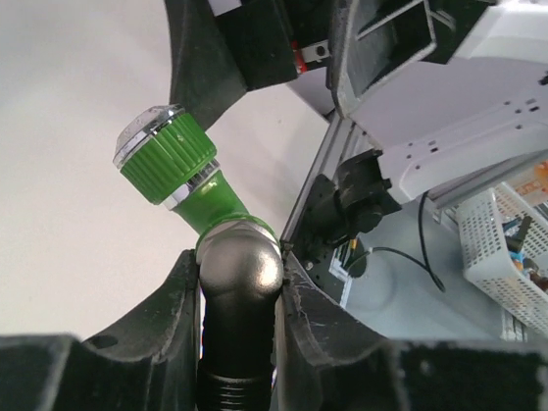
distance from camera to the point at (16, 85) in m? Round it. -> 0.46 m
Need depth of the point at (264, 158) from the camera. I need it in m. Round it. -> 0.65 m
Is the point at (130, 271) nearer to the point the photo was taken from than the point at (547, 259)? -> yep
Give me the direct distance from the point at (162, 365) to the point at (419, 281). I need it in m. Round it. -> 0.75 m
How far from the point at (130, 271) is the point at (16, 85) in m? Round it. -> 0.25 m
The point at (102, 297): how much farther than the point at (162, 365) in m? Round it. -> 0.35 m
